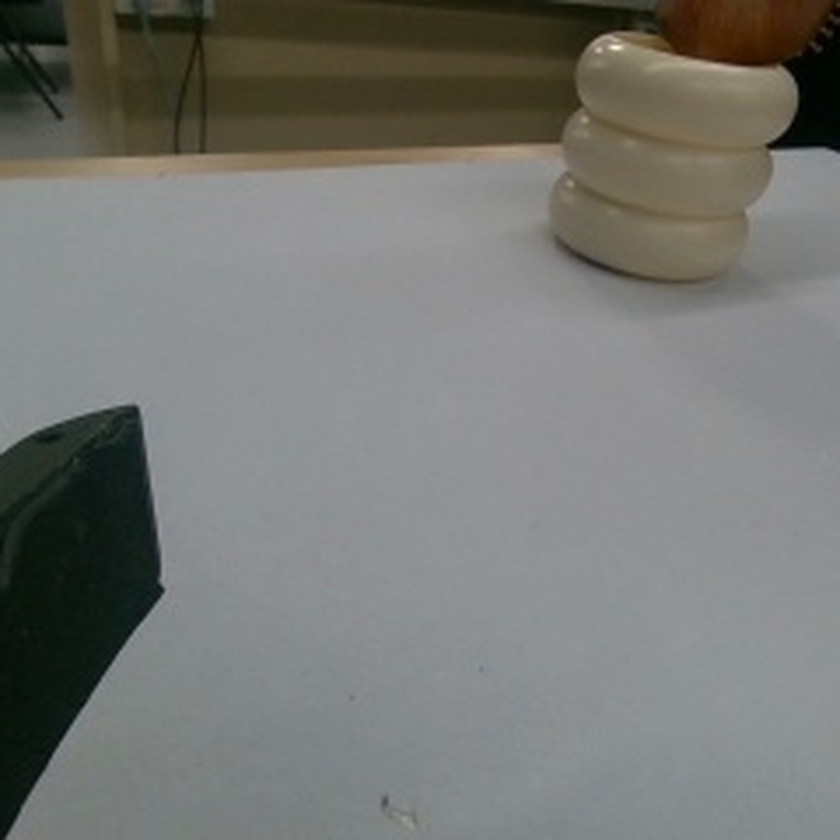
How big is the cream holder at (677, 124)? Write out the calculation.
True span ≈ 9.6 cm
Edges: (640, 276), (694, 62)
Span in the image = √((694 − 640)² + (276 − 62)²) = 221 px
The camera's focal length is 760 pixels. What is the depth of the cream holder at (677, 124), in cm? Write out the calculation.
Distance from the camera = focal length × true span / span in the image = 760 × 9.6 / 221 = 33.0 cm
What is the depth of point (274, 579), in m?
0.187
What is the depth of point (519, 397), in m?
0.271
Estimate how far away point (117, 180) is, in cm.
39.7
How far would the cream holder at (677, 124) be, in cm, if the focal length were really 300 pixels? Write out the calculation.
Distance from the camera = focal length × true span / span in the image = 300 × 9.6 / 221 = 13.0 cm
